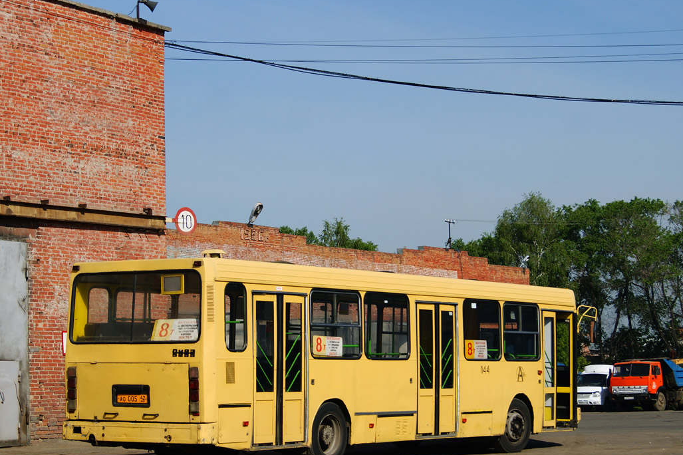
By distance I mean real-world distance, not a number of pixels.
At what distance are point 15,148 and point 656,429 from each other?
16010mm

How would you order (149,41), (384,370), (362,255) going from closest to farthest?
(384,370) → (149,41) → (362,255)

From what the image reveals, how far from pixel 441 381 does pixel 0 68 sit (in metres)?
10.1

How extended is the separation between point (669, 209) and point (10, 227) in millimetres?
69959

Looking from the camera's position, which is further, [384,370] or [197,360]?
[384,370]

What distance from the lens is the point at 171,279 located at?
1220 centimetres

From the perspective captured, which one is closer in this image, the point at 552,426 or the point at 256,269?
the point at 256,269

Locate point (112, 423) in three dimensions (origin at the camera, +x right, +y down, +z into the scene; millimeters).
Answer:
(-3011, 2578, 12414)

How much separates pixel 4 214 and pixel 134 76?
4280 mm

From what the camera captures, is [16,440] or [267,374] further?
[16,440]

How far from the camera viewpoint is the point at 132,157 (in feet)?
65.3

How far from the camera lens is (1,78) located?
1787 cm

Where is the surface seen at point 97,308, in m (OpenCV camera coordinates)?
(-3.31, 1.10, 12.79)

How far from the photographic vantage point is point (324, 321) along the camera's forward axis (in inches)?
528

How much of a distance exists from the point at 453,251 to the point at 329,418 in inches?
1048

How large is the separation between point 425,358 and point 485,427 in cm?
197

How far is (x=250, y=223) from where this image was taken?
31.3m

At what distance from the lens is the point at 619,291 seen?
78703 mm

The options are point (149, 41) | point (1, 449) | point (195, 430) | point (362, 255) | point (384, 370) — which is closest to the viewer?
point (195, 430)

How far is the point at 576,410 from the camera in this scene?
17.9 meters

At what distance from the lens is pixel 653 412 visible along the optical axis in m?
35.1

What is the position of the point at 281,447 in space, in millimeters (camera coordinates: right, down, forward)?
(-801, 2940, 12619)

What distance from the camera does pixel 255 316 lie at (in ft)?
40.9
